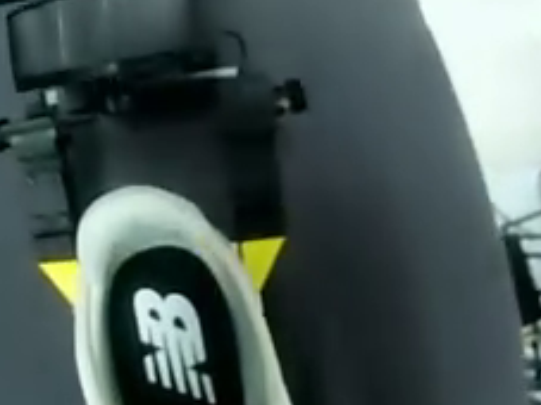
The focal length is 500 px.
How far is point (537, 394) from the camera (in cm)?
88.7
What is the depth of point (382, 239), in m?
0.30
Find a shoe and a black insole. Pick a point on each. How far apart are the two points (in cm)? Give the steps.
Shoe: pixel (179, 372), depth ≈ 23.3 cm
Black insole: pixel (170, 318), depth ≈ 23.6 cm
Difference across the image ≈ 2.6 cm
Depth difference = 23.6 − 23.3 = 0.3 cm
Straight-line distance = √(difference across the image² + depth difference²) = √(2.6² + 0.3²) = 2.6 cm
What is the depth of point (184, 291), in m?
0.24
